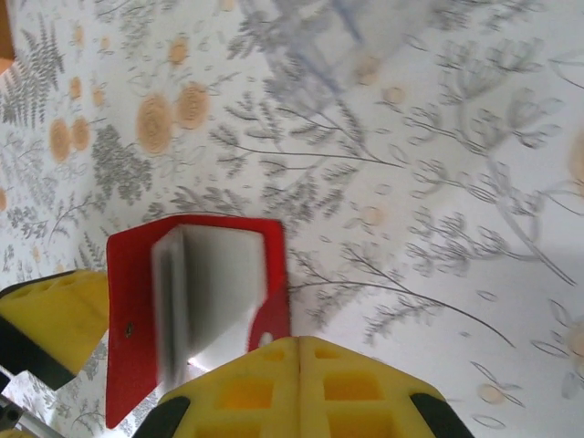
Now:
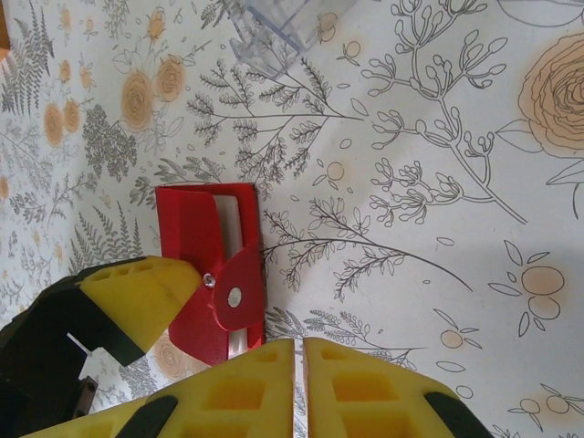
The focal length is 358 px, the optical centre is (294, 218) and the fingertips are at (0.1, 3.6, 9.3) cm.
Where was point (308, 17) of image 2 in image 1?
[349, 60]
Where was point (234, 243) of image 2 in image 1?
[259, 279]
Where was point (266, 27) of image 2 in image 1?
[303, 65]
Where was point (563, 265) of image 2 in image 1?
out of view
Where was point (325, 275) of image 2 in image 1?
[355, 318]
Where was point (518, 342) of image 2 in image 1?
[565, 404]
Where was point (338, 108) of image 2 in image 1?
[375, 152]
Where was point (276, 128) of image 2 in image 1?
[306, 166]
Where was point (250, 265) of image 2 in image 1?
[277, 305]
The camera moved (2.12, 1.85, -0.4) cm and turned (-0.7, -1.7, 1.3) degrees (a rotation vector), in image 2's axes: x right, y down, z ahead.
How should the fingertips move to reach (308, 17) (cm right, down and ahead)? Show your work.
Match in image 1: (349, 60)
Lens distortion: small
Corrected for the turn = (349, 60) rotated by (0.7, 1.7, -1.3) degrees = (357, 53)
Parallax in x = 357 - 308 = 49 px
Pixels from centre = 357 - 294 = 63 px
Depth = (focal length * move right - pixels from centre * move ahead) / parallax = (358 * 2.12 - 63 * (-0.4)) / 49 = (758.96 - (-25.2)) / 49 = 784.16 / 49 = 16.0 cm
Right of the camera = (x - centre x) * depth / focal length = (308 - 294) * 16.0 / 358 = 0.6 cm
Down from the camera = (y - centre y) * depth / focal length = (17 - 218) * 16.0 / 358 = -9.0 cm
From the fingertips = (right, down, depth) - fingertips = (0.6, -9.0, 16.0) - (0.1, 3.6, 9.3) = (0.5, -12.6, 6.7) cm
Between the fingers? no
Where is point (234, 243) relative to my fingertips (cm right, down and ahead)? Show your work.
Match in image 1: (259, 279)
Lens distortion: small
Corrected for the turn = (259, 279) rotated by (0.7, 1.7, -1.3) degrees = (271, 275)
Parallax in x = 271 - 234 = 37 px
Pixels from centre = 271 - 294 = -23 px
Depth = (focal length * move right - pixels from centre * move ahead) / parallax = (358 * 2.12 - (-23) * (-0.4)) / 37 = (758.96 - 9.2) / 37 = 749.76 / 37 = 20.3 cm
Right of the camera = (x - centre x) * depth / focal length = (234 - 294) * 20.3 / 358 = -3.4 cm
Down from the camera = (y - centre y) * depth / focal length = (243 - 218) * 20.3 / 358 = 1.4 cm
From the fingertips = (right, down, depth) - fingertips = (-3.4, 1.4, 20.3) - (0.1, 3.6, 9.3) = (-3.5, -2.2, 11.0) cm
Between the fingers? no
